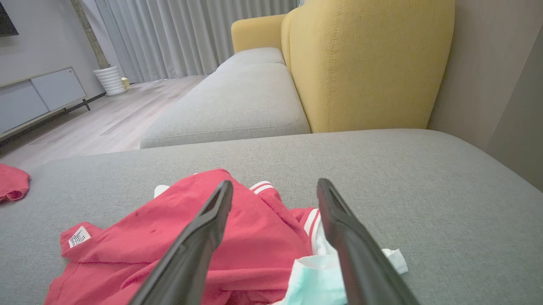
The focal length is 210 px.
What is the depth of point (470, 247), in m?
0.215
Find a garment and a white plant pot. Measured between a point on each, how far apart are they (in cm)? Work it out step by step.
Garment: at (113, 259), depth ≈ 21.2 cm
White plant pot: at (108, 75), depth ≈ 289.0 cm
Offset across the image ≈ 258.8 cm
Depth offset = 289.0 - 21.2 = 267.8 cm
Straight-line distance = √(offset across the image² + depth offset²) = √(258.8² + 267.8²) = 372.4 cm
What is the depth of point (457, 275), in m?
0.194
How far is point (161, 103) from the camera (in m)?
2.310
